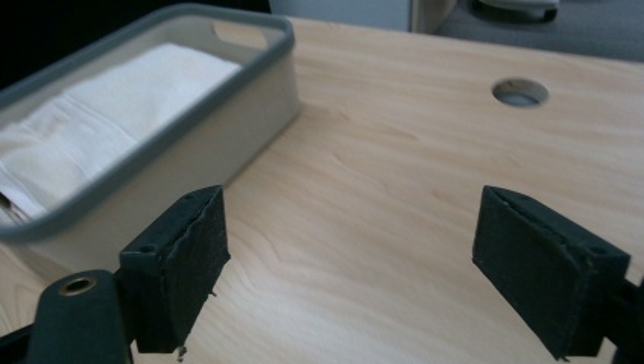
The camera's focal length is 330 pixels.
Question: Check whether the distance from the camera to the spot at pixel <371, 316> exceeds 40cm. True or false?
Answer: False

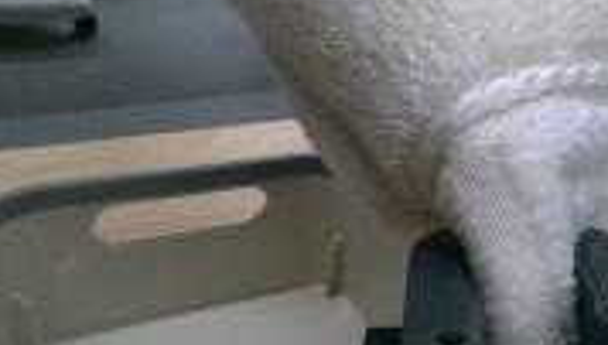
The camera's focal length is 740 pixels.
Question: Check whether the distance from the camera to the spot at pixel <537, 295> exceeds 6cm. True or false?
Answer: True

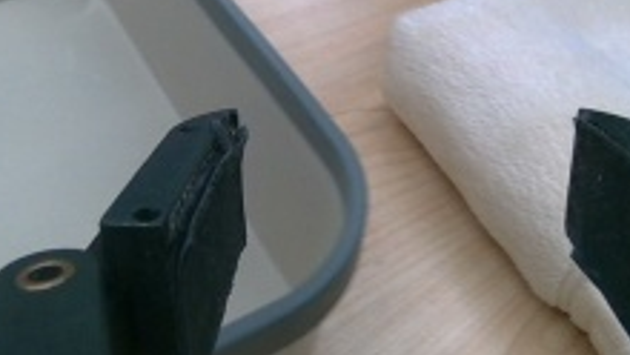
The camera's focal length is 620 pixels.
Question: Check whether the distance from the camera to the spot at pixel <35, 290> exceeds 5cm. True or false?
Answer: True

